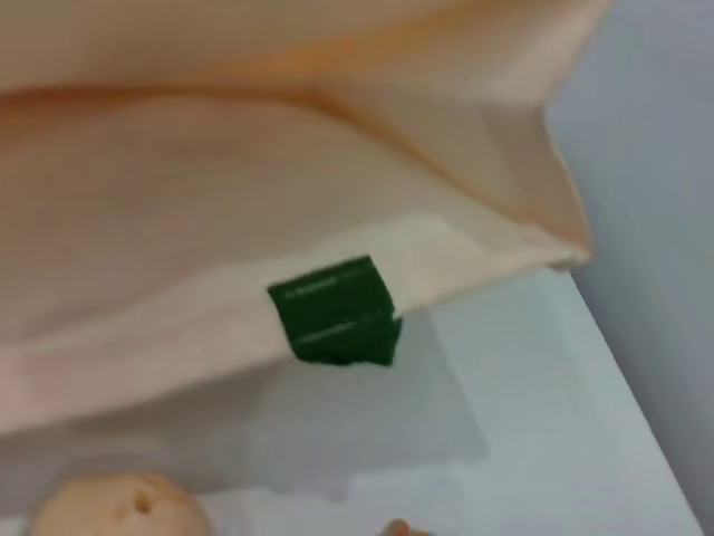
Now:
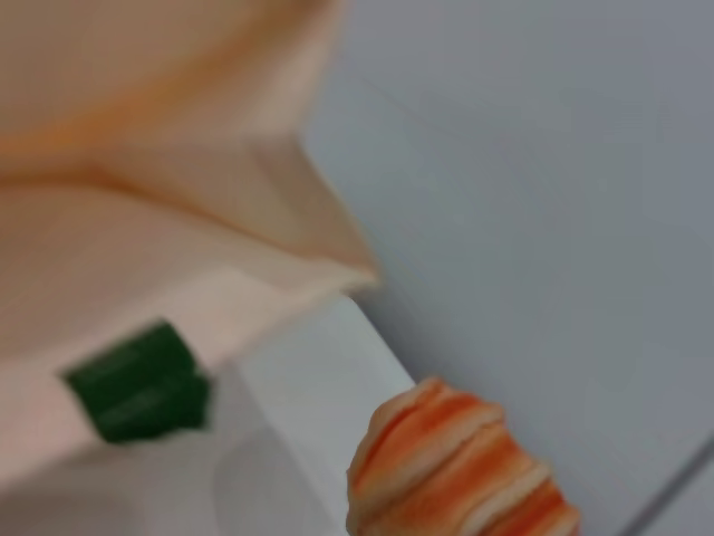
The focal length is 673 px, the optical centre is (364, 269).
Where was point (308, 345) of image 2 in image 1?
[512, 303]
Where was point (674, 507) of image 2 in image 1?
out of view
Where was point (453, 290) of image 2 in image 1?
[682, 272]
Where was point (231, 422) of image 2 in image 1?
[431, 367]
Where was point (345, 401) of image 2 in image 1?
[543, 367]
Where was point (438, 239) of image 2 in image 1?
[677, 215]
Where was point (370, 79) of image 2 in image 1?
[632, 29]
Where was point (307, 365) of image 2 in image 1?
[509, 323]
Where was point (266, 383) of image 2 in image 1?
[467, 334]
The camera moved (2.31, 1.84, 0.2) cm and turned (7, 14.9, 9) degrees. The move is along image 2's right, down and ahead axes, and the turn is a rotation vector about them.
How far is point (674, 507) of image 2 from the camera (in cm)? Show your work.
Match in image 1: out of view, so can't triangulate
Depth ≈ 37.5 cm
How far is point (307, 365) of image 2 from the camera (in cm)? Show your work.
Match in image 1: (509, 323)
Lens distortion: small
With the camera's turn undone = (509, 323) rotated by (-7, -14.9, -9) degrees = (346, 395)
Shift in x = 346 - 307 = 39 px
Pixels from centre = 346 - 364 = -18 px
Depth = (focal length × move right - pixels from centre × move ahead) / shift = (673 × 2.31 - (-18) × 0.2) / 39 = (1554.63 - (-3.6)) / 39 = 1558.23 / 39 = 40.0 cm
